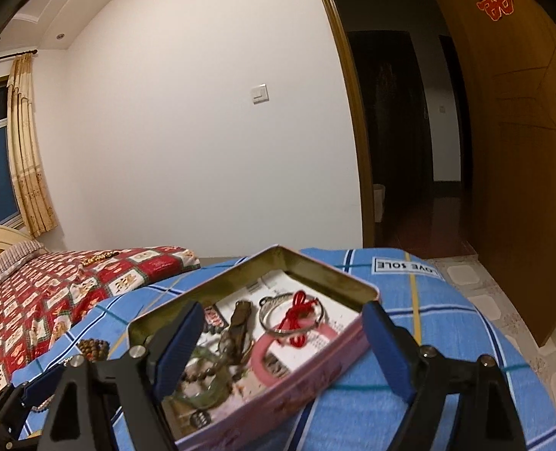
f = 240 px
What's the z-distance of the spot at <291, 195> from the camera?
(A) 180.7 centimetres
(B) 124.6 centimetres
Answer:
B
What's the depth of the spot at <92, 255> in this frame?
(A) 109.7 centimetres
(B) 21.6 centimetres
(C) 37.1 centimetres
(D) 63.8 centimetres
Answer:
D
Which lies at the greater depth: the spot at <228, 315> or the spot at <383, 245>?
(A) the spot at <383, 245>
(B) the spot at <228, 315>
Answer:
A
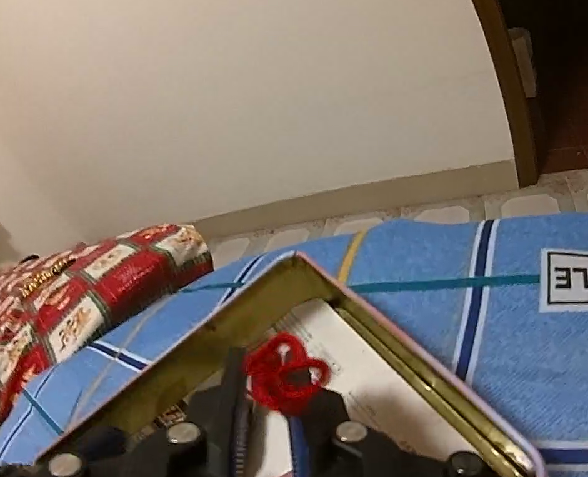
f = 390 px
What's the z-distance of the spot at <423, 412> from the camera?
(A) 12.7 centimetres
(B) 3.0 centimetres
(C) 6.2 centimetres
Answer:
A
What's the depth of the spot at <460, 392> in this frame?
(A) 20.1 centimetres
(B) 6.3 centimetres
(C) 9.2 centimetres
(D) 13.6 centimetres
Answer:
C
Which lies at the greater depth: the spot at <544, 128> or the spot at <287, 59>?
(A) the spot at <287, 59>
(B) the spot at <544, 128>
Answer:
B
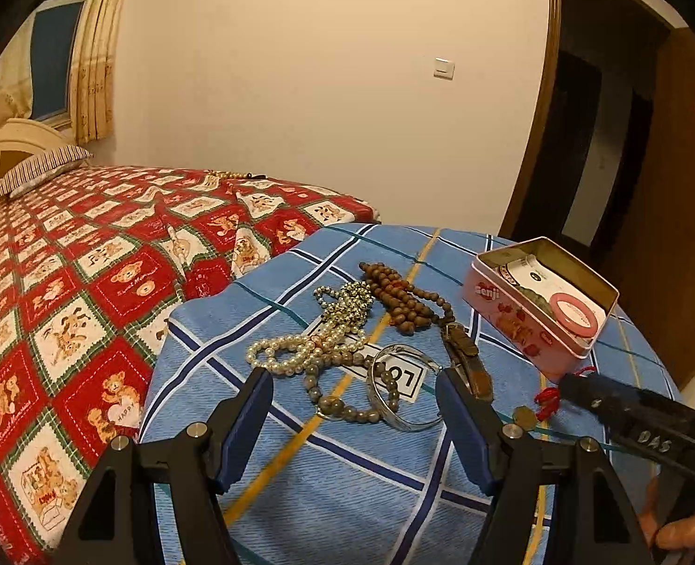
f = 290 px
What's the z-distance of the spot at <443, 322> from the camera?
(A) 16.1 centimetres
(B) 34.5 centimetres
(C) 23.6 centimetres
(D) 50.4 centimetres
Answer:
C
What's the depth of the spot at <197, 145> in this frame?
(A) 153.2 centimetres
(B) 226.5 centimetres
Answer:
A
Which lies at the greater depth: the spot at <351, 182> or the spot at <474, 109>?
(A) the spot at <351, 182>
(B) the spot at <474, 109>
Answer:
A
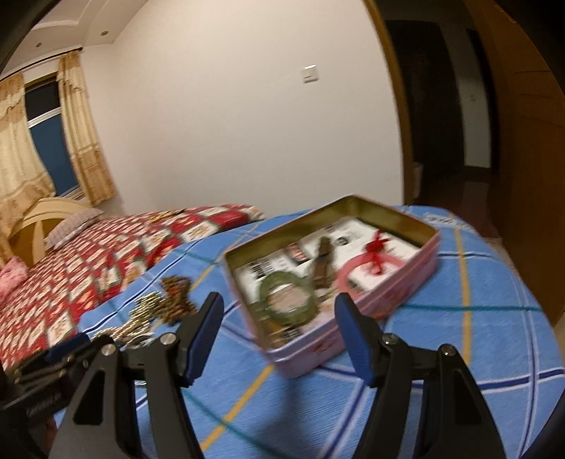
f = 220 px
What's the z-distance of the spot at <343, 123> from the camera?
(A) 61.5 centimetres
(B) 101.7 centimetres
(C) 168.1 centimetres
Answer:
B
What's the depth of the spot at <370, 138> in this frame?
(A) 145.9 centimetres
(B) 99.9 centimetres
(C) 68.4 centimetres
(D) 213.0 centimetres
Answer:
B
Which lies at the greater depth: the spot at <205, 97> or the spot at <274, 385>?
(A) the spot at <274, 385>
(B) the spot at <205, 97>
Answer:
B
